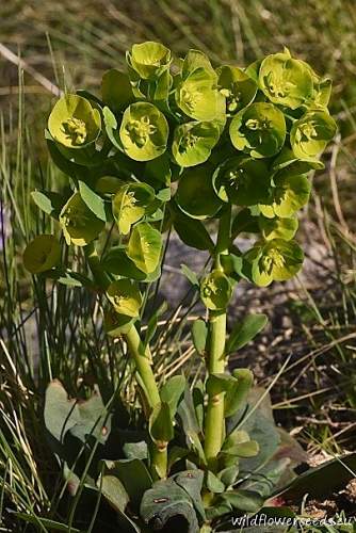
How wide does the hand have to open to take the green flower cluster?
About 0.12 metres
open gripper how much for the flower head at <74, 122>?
About 0.02 metres
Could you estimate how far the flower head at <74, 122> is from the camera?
About 0.55 metres
